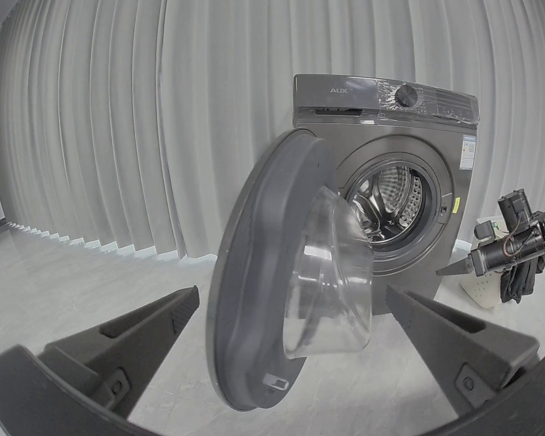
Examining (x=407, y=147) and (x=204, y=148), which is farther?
(x=204, y=148)

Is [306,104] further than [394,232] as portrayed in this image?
No

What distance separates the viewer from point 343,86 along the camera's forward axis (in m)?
0.409

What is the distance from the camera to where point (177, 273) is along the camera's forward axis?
3.520 feet

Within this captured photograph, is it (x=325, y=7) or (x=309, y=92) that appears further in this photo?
(x=325, y=7)

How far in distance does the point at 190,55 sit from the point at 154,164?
59.6 cm

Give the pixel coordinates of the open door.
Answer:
[265, 271]

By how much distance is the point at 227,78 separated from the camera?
0.768 m

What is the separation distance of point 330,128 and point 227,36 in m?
0.736

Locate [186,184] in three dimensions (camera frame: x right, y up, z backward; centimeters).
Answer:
(-45.2, 16.8, -100.0)

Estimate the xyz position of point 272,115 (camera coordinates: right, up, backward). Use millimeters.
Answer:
(-4, 497, -887)

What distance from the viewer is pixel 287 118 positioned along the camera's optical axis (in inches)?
34.37

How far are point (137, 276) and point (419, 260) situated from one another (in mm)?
1364

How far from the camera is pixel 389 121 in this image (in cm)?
42.7

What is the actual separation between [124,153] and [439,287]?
72.51 inches

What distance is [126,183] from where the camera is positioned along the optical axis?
103.8 cm

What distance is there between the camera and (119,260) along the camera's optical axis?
1.151m

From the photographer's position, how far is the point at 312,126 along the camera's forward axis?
45.9cm
